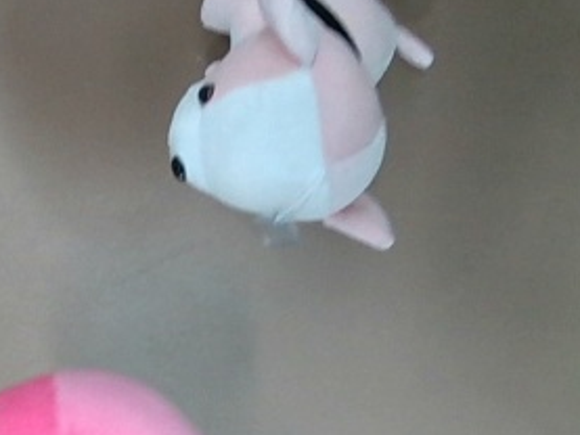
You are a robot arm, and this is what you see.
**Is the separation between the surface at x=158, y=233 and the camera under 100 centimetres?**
Yes.

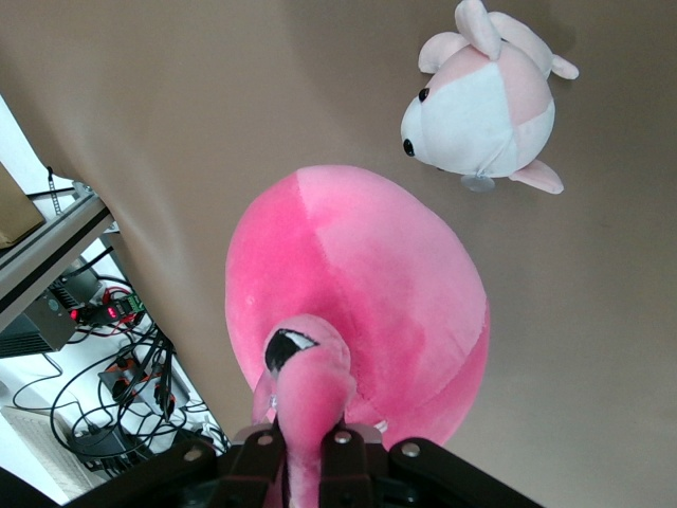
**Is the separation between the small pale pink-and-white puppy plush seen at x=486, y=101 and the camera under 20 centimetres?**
No.

